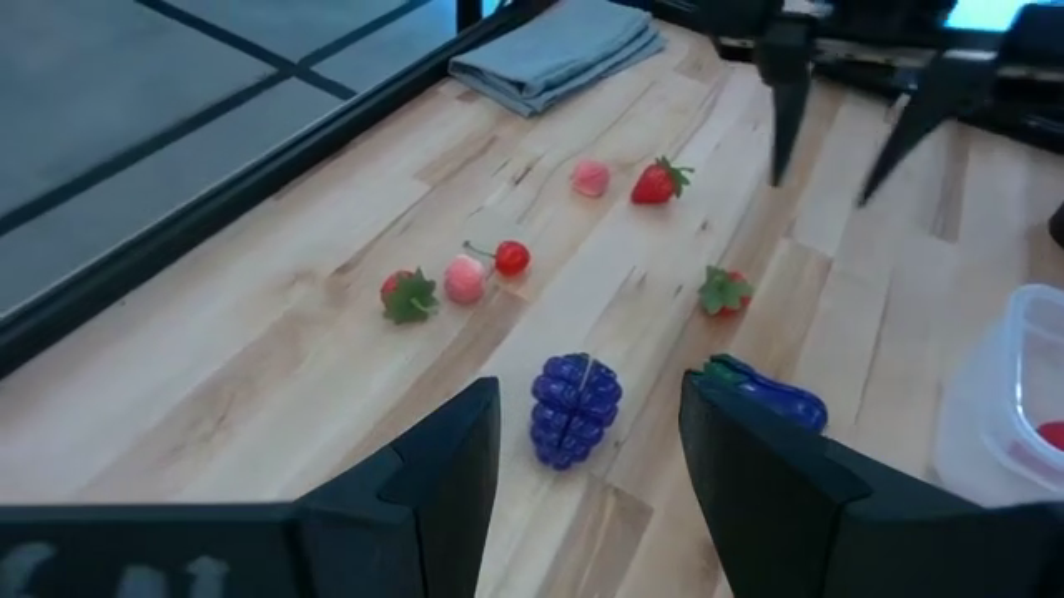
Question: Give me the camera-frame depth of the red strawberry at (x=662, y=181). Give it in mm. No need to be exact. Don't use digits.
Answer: four hundred thirty-four millimetres

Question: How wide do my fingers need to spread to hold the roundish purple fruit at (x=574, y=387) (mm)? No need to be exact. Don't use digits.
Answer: forty-five millimetres

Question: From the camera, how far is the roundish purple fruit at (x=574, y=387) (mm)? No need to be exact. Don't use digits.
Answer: two hundred ninety millimetres

